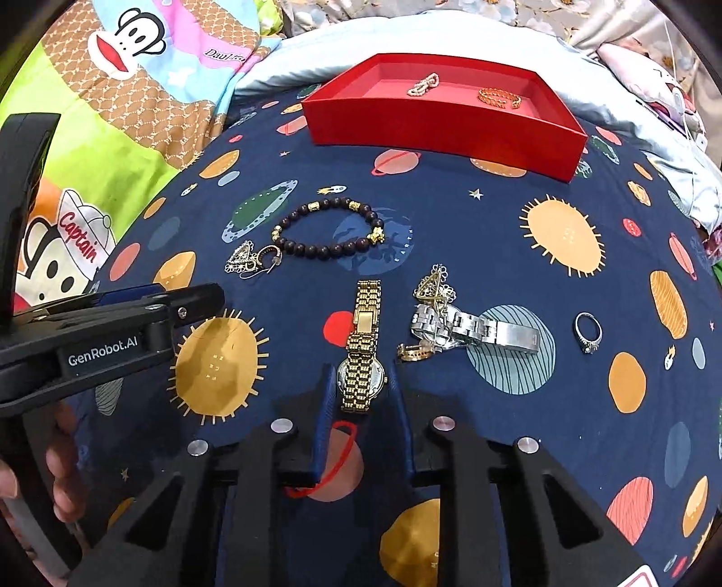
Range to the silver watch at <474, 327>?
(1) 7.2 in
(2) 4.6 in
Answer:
2
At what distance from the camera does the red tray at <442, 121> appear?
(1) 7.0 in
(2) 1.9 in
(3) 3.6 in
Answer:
1
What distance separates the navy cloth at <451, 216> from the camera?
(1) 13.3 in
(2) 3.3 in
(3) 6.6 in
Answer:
3
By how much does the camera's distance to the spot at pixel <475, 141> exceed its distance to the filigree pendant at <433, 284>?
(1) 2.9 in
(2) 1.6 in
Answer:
2
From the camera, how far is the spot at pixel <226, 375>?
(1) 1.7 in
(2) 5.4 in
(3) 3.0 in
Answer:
2
